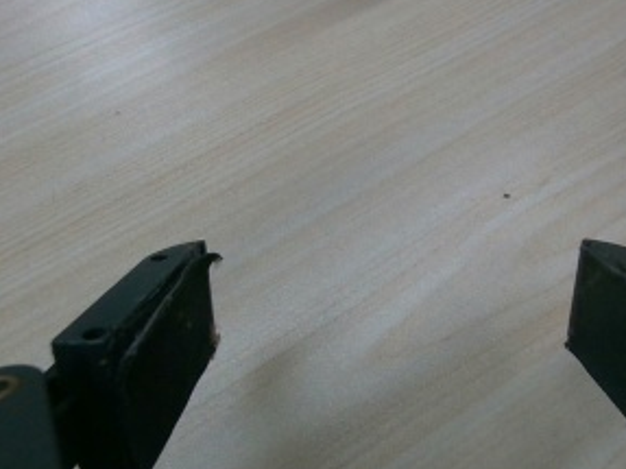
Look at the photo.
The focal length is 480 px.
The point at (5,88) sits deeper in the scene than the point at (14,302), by 4 centimetres.
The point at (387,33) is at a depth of 17 centimetres.
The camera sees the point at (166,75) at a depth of 18 centimetres.
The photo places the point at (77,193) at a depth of 16 centimetres.
